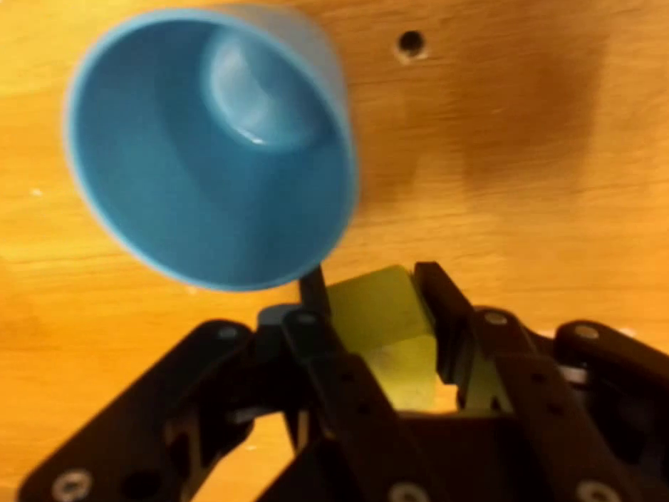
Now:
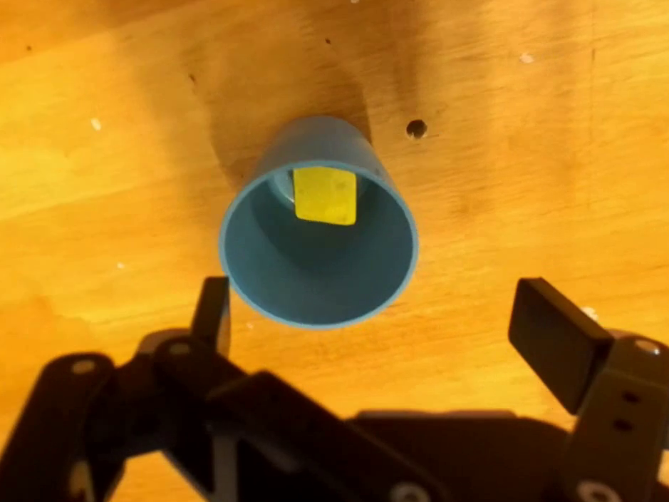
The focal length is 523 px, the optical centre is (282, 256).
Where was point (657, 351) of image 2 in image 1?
on the gripper
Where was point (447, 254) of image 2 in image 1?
[438, 230]
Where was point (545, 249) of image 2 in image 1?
[573, 242]
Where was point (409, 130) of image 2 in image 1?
[401, 45]
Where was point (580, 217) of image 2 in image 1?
[629, 201]
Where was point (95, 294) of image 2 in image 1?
[9, 226]
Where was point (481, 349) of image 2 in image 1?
hidden
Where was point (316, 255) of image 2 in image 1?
[248, 201]
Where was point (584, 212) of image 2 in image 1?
[636, 196]
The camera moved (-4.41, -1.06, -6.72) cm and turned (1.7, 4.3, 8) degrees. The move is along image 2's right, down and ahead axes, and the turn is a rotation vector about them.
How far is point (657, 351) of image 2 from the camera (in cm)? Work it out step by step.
In image 1: it moves with the camera, so can't triangulate
Depth ≈ 11.4 cm
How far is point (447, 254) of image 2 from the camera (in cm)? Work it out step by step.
In image 1: (438, 230)
Lens distortion: small
Without the rotation = (438, 230) rotated by (-1.7, -4.3, -8) degrees = (392, 228)
Parallax in x = 392 − 447 = -55 px
Pixels from centre = 392 − 282 = 110 px
Depth = (focal length × move right − pixels from centre × move ahead) / parallax = (523 × (-4.41) − 110 × (-6.72)) / (-55) = (-2306.43 − (-739.2)) / (-55) = -1567.23 / (-55) = 28.5 cm
